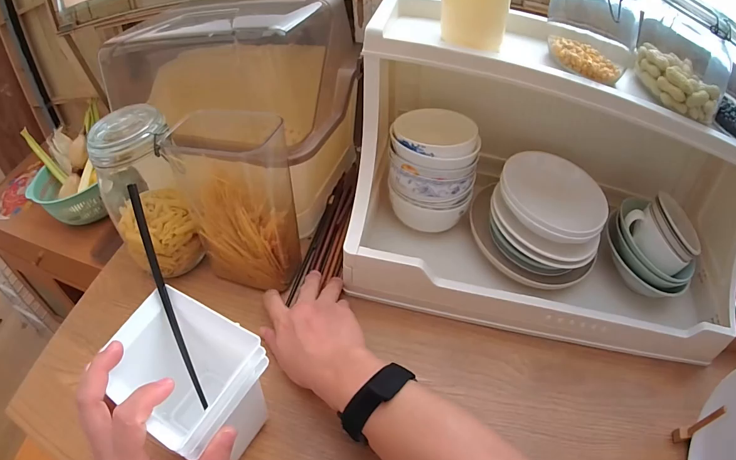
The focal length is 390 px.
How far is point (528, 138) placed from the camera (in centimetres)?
53.9

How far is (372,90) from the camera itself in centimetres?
38.7

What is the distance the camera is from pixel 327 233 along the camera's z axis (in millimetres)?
514

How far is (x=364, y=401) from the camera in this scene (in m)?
0.27

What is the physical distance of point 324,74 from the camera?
44.1 cm

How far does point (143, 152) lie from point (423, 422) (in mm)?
359

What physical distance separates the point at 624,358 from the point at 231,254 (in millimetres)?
499

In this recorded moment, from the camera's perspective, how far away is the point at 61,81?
91.8cm

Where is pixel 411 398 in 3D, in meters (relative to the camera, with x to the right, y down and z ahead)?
(0.036, 0.121, 0.263)

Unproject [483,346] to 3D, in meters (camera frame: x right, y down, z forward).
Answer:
(0.132, 0.126, 0.406)

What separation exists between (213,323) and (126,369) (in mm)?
78

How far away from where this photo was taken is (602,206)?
1.380 feet

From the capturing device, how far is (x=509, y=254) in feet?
1.49

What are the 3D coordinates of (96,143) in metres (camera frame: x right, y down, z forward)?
(-0.283, -0.098, 0.331)

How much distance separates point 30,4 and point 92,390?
1307 millimetres

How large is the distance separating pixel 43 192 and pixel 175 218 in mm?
543

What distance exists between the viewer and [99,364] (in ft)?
0.65
